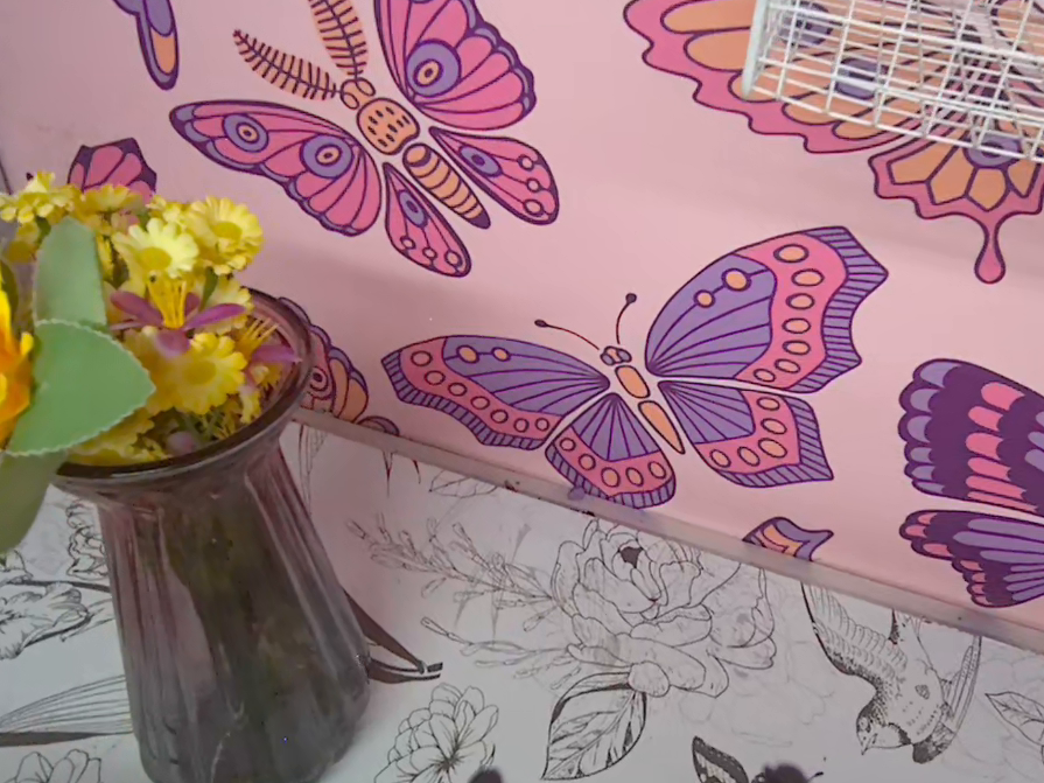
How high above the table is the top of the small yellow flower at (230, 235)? 26.0 cm
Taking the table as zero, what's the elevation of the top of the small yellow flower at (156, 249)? 26.4 cm
